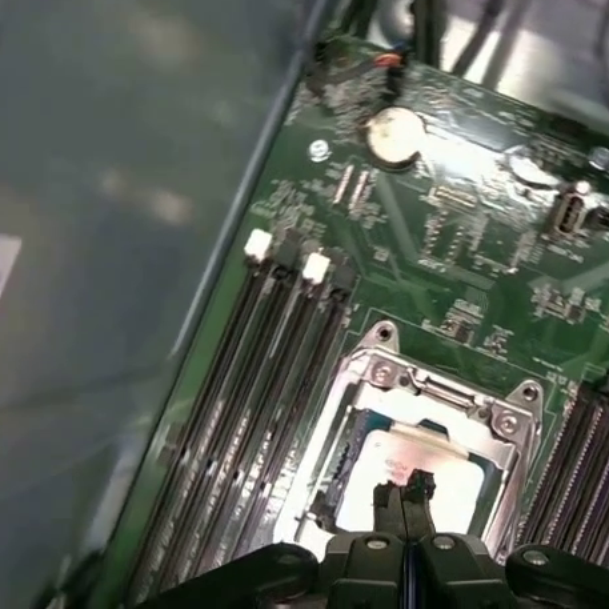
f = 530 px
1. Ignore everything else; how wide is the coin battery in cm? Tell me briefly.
Around 2.1 cm across.
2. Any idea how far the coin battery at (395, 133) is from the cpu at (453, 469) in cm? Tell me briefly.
Straight line: 11.9 cm.
